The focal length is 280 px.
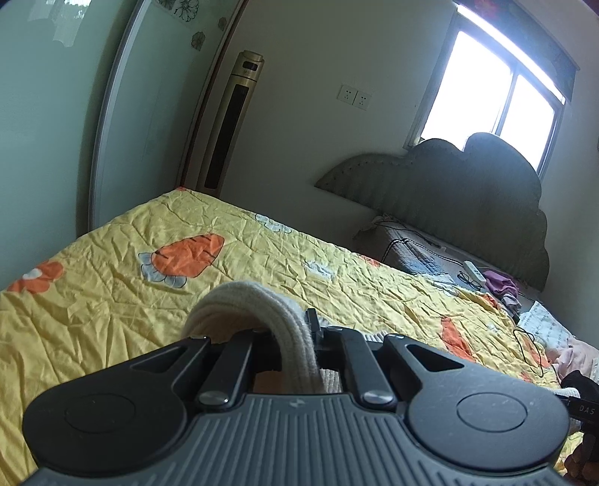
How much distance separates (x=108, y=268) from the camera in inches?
13.58

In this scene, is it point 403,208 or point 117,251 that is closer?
point 117,251

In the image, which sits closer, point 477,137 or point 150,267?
point 150,267

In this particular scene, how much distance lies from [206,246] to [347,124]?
1.170 m

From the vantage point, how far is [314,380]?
0.088 meters

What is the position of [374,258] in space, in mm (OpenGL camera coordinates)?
(374, -50, -1311)

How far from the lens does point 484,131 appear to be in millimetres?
1364

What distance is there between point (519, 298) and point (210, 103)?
2.048m

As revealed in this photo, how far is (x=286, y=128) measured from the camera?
1.385 m

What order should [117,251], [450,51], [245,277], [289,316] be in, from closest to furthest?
[289,316], [117,251], [245,277], [450,51]

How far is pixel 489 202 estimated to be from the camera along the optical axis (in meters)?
1.467

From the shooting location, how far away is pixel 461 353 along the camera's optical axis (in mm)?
503

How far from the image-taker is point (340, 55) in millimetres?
1222

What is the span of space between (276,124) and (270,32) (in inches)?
21.42

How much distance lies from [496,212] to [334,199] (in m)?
1.110

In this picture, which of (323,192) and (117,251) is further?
(323,192)

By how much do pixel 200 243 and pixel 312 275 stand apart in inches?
9.36

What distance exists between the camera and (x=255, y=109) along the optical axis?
1339mm

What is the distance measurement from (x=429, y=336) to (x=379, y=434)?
1.893 feet

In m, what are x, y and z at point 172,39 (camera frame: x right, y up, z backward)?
(-0.462, 0.779, -0.749)

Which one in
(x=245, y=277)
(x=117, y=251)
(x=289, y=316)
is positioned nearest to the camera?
(x=289, y=316)

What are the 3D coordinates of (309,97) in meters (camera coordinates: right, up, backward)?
(0.071, 0.796, -1.321)

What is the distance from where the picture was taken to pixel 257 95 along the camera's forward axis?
131.0 centimetres
